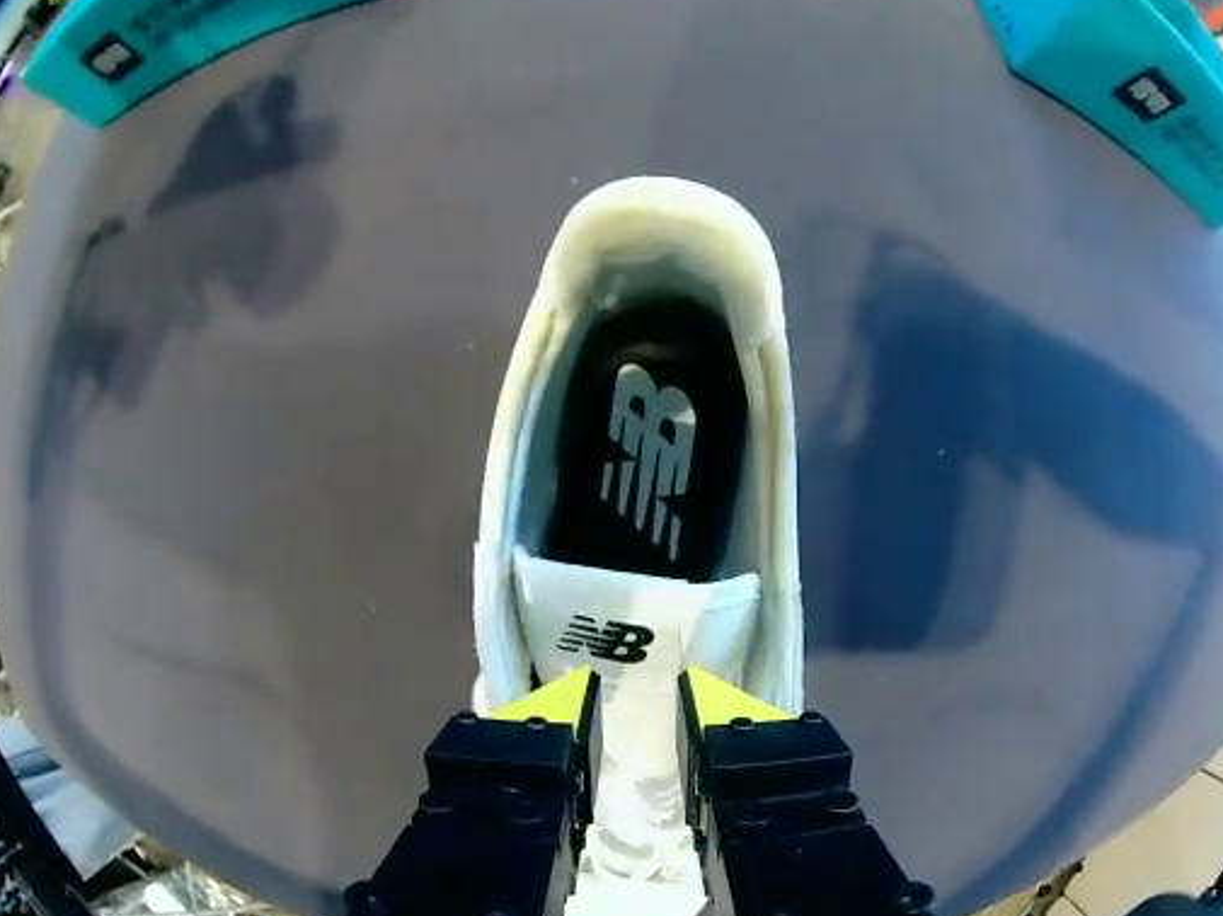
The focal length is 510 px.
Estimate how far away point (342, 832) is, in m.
0.204
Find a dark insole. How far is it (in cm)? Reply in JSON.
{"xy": [652, 425], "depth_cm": 16.0}
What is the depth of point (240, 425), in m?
0.191
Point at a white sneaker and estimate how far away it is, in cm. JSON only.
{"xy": [638, 514], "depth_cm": 16.2}
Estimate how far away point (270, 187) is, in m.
0.183
